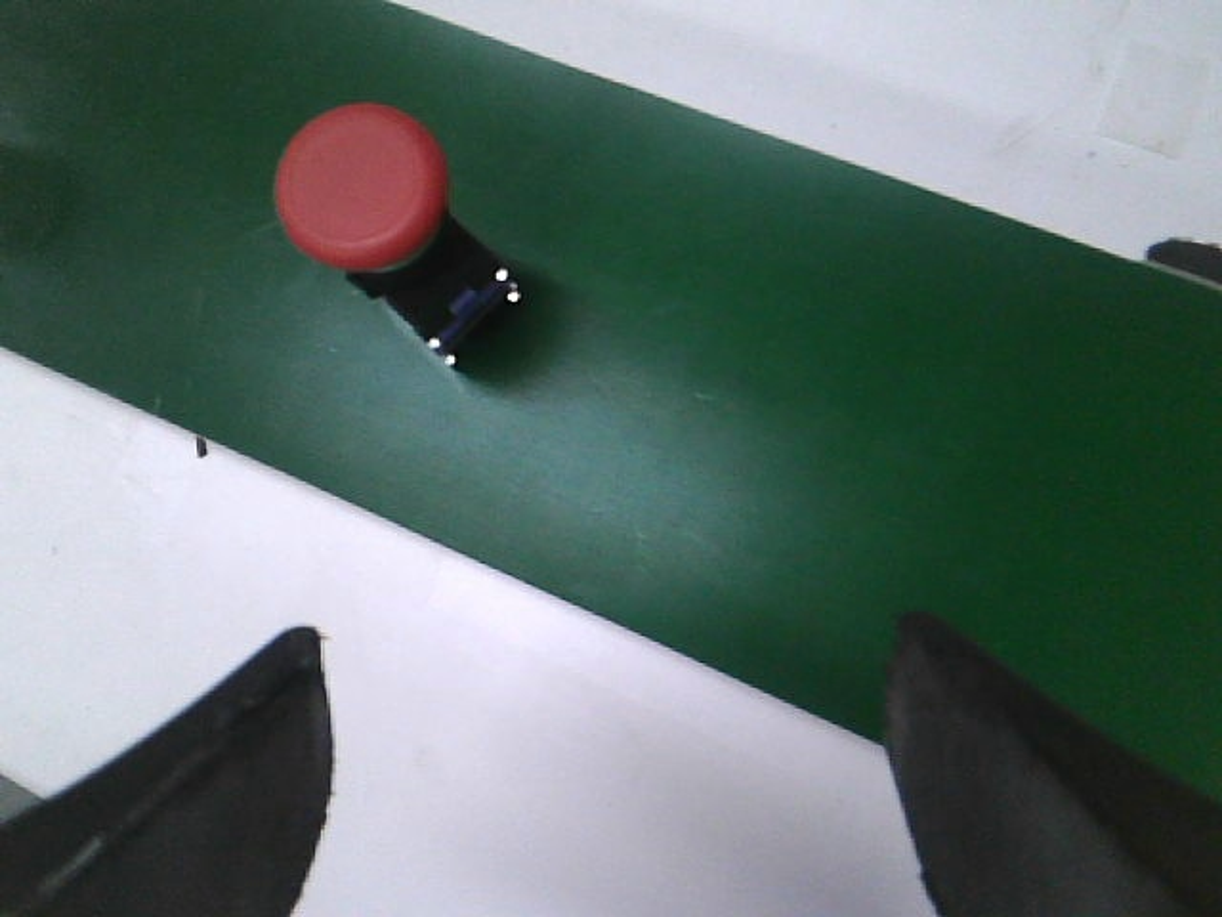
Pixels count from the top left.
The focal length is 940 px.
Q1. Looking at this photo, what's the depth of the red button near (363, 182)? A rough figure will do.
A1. roughly 7 inches

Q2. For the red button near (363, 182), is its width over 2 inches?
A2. nope

